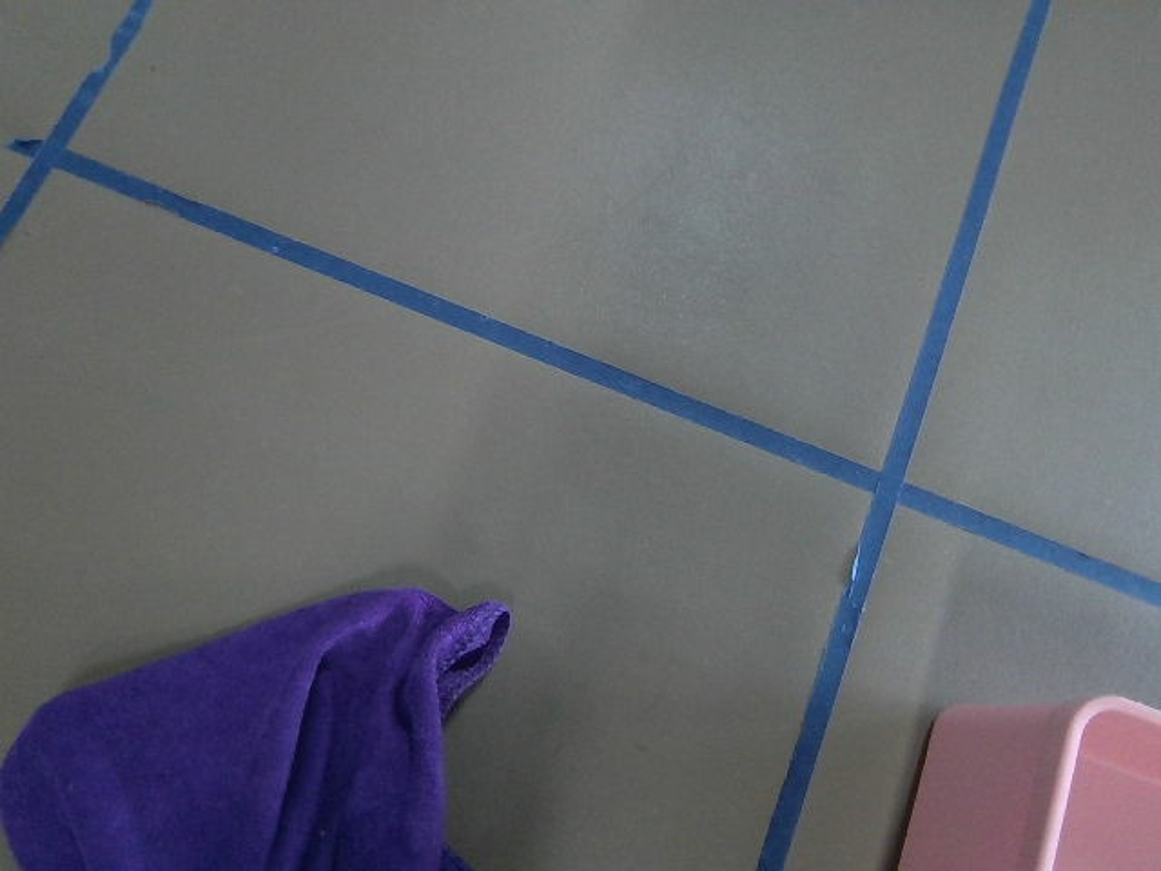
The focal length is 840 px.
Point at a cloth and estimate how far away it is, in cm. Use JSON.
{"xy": [276, 748], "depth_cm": 29.9}
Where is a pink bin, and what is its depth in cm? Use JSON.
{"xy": [1025, 788], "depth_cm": 25.5}
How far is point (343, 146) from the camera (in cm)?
38.3
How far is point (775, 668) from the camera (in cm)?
34.2
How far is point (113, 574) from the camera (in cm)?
33.6
